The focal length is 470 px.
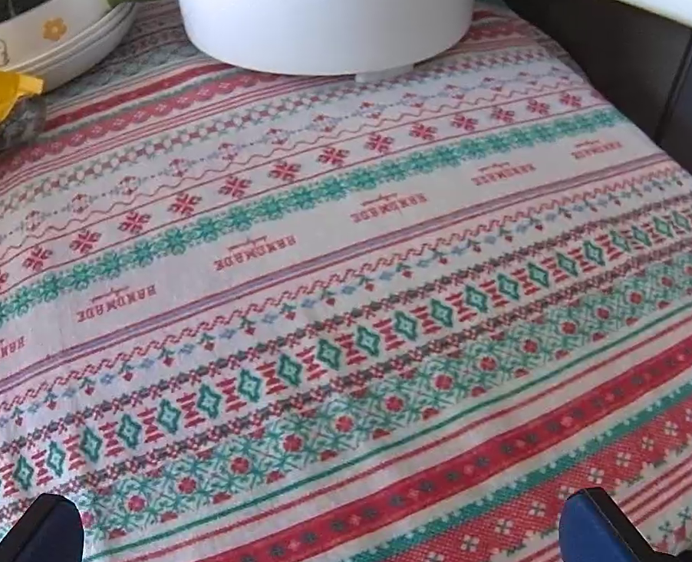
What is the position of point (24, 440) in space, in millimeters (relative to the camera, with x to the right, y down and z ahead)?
(-139, 67, 208)

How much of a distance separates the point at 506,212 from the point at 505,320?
0.219 feet

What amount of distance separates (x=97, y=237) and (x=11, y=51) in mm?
168

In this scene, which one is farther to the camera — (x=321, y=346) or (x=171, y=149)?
(x=171, y=149)

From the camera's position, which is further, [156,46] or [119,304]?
[156,46]

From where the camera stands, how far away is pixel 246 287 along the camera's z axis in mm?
253

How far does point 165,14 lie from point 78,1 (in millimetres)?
111

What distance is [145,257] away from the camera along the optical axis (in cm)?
26.5

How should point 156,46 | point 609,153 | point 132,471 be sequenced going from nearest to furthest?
point 132,471, point 609,153, point 156,46

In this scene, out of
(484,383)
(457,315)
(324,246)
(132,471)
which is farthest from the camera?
(324,246)

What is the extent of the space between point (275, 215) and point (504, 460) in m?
0.161

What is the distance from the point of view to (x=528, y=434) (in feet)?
0.682

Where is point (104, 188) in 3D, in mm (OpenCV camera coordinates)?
(-136, -54, 297)

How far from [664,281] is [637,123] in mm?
301

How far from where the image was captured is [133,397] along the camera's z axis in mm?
220

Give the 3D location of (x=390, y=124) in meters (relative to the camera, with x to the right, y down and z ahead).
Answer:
(0.027, -0.093, 0.324)

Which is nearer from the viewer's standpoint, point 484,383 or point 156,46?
point 484,383

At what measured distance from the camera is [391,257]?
0.863 ft

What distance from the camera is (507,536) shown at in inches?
7.25

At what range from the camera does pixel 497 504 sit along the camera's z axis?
192mm

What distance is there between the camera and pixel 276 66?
1.094 ft

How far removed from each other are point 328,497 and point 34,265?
19.2 cm

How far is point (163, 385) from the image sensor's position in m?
0.223
